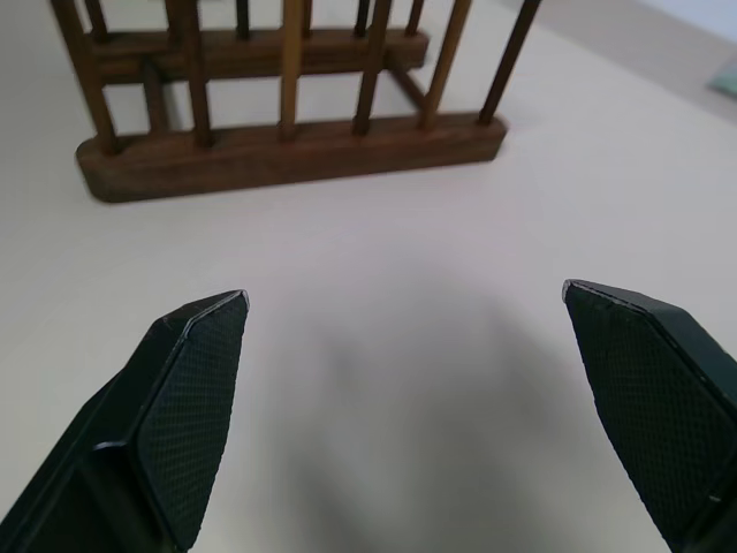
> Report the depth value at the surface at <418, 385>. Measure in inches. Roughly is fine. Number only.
6
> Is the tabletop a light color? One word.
Yes
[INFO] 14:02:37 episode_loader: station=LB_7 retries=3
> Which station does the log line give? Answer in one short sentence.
The station is LB_7.
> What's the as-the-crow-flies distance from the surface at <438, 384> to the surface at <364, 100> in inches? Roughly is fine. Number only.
5
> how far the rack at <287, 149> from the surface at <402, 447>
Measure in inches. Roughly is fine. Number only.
5
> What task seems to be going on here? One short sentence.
The gripper seems to be approaching a wooden rack, perhaps to put something in it or take hold of it.
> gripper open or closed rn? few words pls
Open, nothing between the fingers.
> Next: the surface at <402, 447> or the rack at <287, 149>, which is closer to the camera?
surface at <402, 447>
